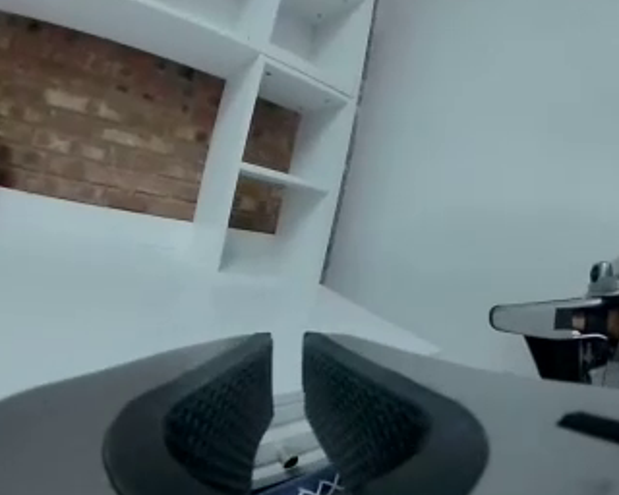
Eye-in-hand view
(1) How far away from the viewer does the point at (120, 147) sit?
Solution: 66.3 centimeters
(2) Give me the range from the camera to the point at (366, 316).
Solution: 61.1 centimeters
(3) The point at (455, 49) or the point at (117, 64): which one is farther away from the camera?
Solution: the point at (455, 49)
